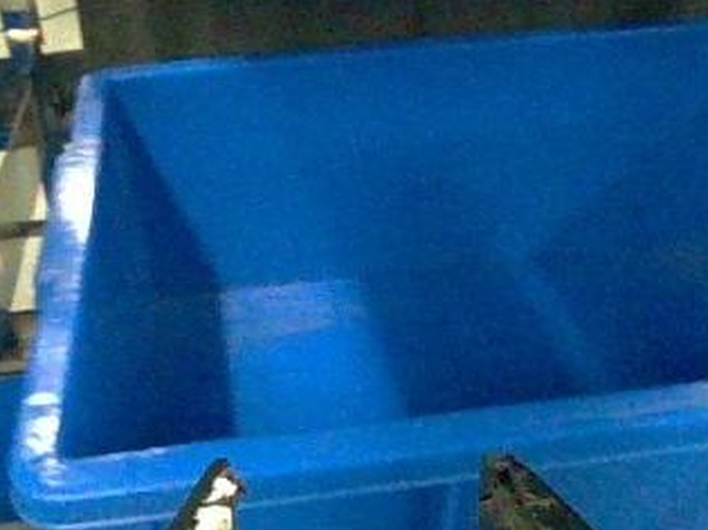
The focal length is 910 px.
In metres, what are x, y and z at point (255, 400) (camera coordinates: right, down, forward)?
(-0.061, 0.082, 0.548)

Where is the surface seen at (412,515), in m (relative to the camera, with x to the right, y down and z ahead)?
(0.019, 0.084, 0.305)

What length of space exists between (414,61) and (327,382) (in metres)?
0.209

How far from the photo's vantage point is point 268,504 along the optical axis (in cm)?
27.6

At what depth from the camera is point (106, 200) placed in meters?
0.459

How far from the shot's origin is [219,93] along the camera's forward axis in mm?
565

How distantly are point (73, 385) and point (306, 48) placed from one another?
0.326 m

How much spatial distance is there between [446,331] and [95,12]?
29.9cm

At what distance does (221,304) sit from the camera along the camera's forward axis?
628 mm

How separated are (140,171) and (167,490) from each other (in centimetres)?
33.7

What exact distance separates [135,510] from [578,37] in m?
0.440

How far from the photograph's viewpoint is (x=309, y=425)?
53.2 centimetres

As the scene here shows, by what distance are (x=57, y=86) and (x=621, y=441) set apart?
3.060ft

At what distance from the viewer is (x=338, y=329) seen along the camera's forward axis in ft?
1.984

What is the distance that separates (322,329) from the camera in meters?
0.605

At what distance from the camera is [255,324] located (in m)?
0.609

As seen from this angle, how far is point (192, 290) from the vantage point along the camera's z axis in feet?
2.067

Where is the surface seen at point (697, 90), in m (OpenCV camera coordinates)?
(0.228, -0.116, 0.626)
